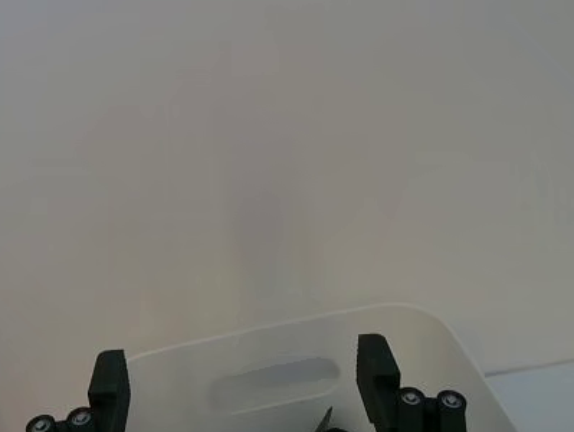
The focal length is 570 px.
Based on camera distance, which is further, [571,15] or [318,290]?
[318,290]

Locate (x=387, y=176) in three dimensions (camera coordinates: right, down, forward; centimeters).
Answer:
(5.5, -2.2, 32.1)

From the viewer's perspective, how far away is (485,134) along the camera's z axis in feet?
1.03

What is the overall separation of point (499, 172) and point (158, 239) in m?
0.20

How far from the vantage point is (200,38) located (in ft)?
0.86

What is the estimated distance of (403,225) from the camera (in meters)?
0.34

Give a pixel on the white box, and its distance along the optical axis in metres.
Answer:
(243,376), 0.338 metres

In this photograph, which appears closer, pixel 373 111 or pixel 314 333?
pixel 373 111

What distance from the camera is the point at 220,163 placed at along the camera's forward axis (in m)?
0.30

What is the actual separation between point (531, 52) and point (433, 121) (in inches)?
2.27

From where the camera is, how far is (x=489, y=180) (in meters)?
0.33

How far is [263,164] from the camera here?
0.31 m

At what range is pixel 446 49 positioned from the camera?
0.28 m

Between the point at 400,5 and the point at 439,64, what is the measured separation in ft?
0.12

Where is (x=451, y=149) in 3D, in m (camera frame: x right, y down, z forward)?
(0.089, -0.037, 0.317)

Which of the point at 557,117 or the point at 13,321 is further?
the point at 13,321

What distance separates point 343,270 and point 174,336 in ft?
0.38

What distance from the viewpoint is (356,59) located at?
0.923 ft
